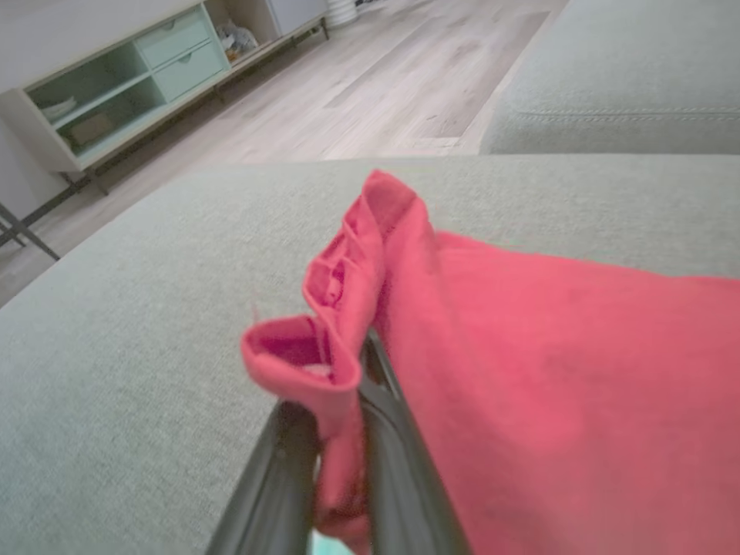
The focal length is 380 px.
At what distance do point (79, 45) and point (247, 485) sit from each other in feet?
8.053

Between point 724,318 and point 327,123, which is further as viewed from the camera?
point 327,123

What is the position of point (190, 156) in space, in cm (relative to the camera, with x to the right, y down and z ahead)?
(-83.4, -56.3, 173.2)

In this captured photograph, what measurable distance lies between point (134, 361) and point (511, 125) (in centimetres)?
44.2

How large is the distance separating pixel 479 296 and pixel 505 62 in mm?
1643

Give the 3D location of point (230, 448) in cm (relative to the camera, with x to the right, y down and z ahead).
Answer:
(-6.2, 7.6, 15.9)

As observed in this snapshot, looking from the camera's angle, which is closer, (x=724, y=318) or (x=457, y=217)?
(x=724, y=318)

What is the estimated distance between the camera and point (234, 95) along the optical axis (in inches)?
91.69

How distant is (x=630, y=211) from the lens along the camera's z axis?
0.697 ft

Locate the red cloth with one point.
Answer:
(337, 362)

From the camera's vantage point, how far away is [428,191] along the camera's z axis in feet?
0.924

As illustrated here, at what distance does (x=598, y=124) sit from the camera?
1.301ft

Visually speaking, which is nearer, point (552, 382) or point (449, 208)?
point (552, 382)

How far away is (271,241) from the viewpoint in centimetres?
28.0

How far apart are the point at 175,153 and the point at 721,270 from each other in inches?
82.61

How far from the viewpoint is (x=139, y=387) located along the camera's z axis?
202 mm

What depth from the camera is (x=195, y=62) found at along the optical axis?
1.923m

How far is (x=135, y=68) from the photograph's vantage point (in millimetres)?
1763
